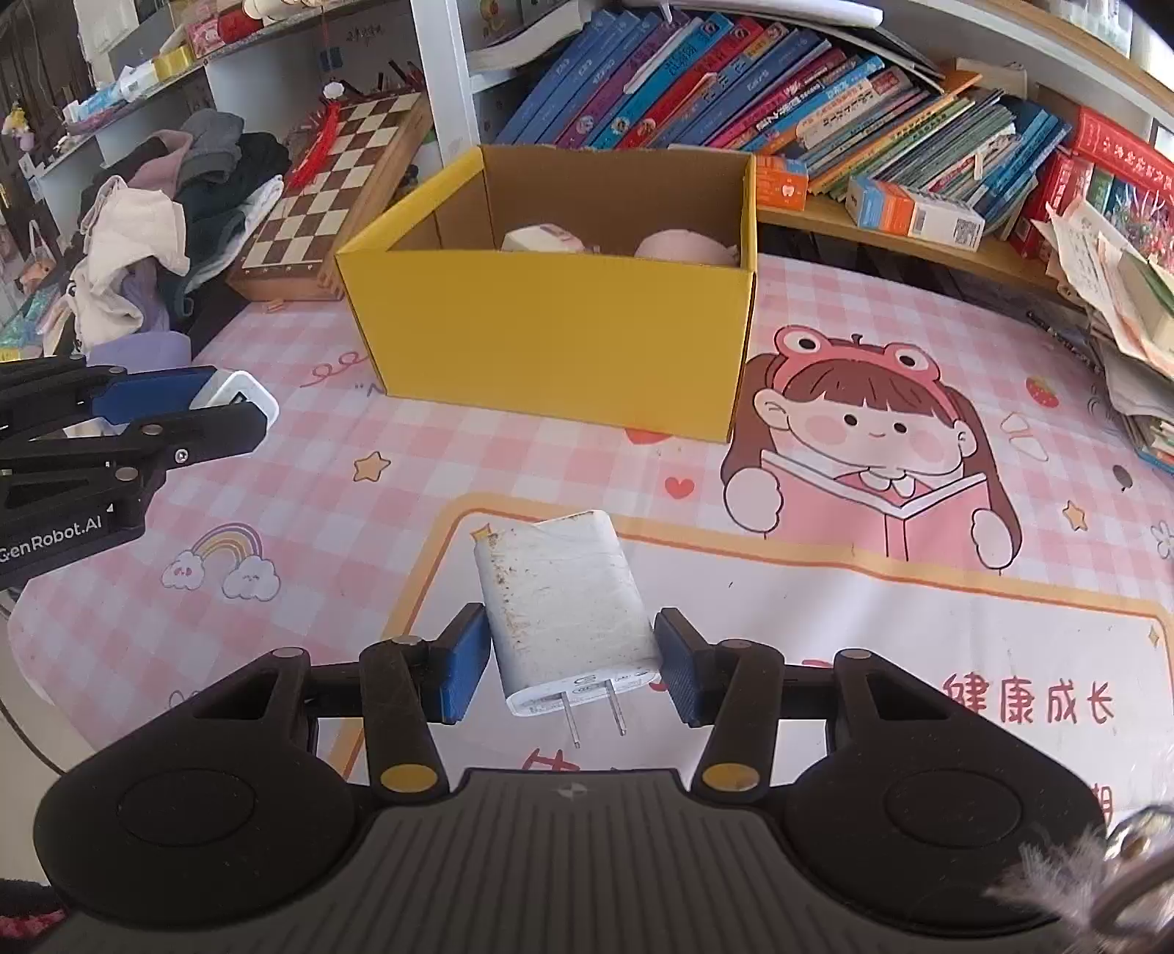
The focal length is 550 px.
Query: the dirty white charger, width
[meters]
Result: 0.038 meters
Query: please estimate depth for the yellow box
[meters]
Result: 0.283 meters
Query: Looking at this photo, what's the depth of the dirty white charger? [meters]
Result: 0.134 meters
